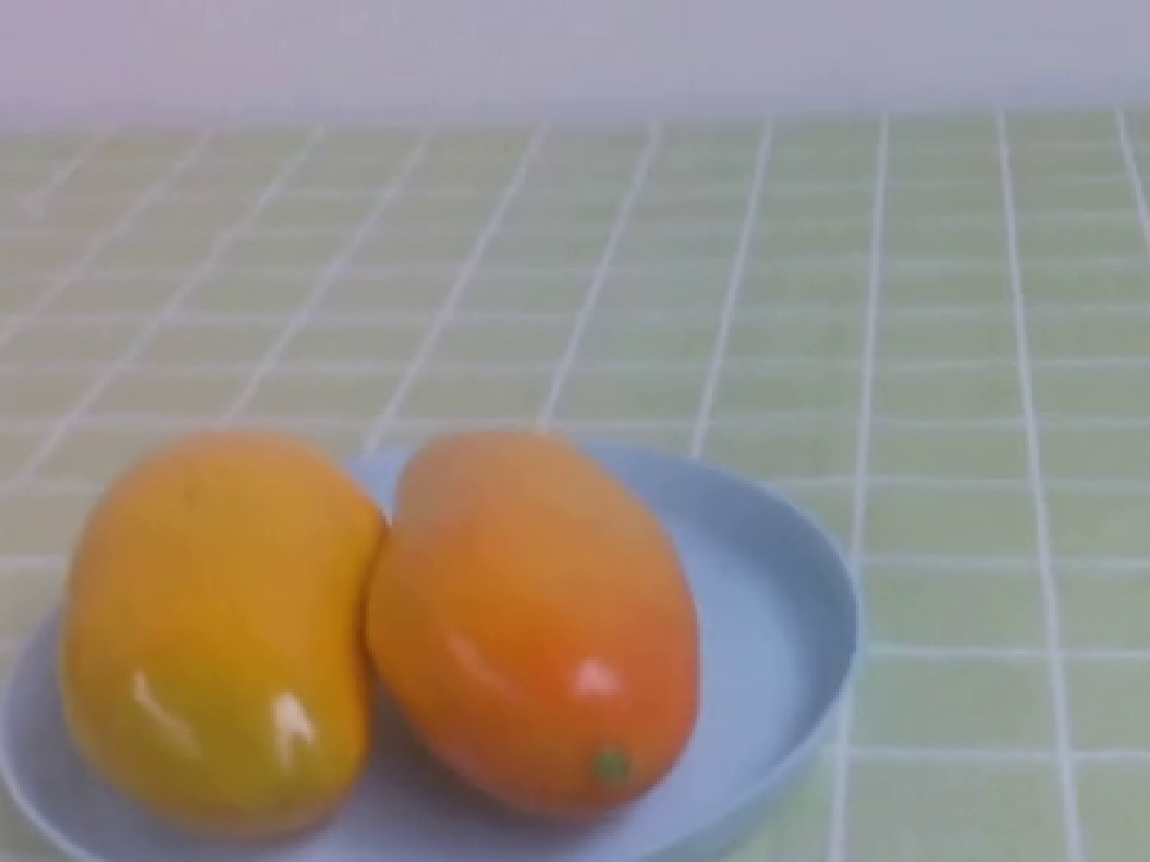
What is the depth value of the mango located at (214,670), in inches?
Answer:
around 13.6 inches
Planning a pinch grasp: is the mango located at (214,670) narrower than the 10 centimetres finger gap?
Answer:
yes
